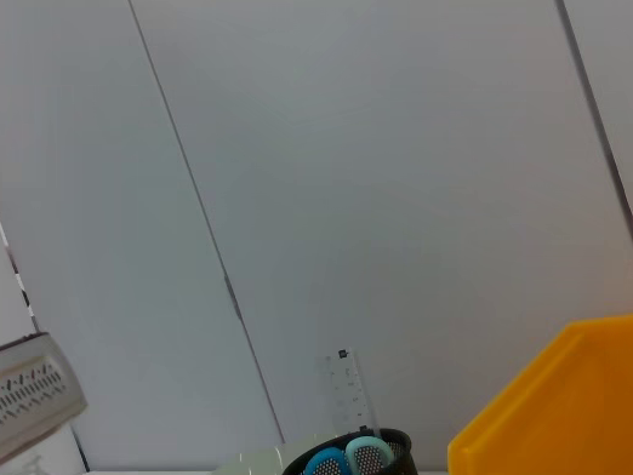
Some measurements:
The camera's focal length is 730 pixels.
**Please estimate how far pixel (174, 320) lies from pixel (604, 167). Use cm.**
50.4 centimeters.

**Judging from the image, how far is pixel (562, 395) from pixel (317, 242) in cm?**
27.1 centimeters.

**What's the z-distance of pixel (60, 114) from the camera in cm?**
85.3 centimeters.

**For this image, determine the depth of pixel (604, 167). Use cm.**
49.3 centimeters.

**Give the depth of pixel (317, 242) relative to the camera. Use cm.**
66.1 centimeters.

